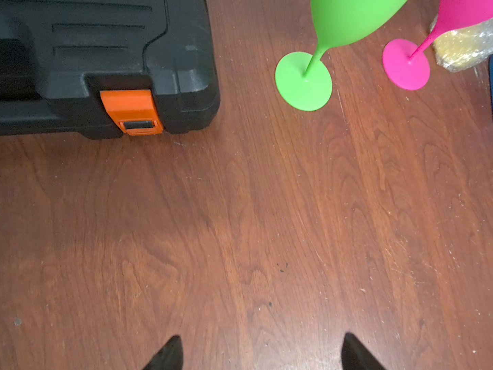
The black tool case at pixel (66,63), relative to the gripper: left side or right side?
left
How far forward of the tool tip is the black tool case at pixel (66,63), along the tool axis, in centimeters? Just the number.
12.0
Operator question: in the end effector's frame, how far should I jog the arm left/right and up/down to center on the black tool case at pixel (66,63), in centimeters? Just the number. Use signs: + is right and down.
(-13.6, -10.1)
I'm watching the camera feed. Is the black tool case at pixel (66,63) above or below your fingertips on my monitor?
above
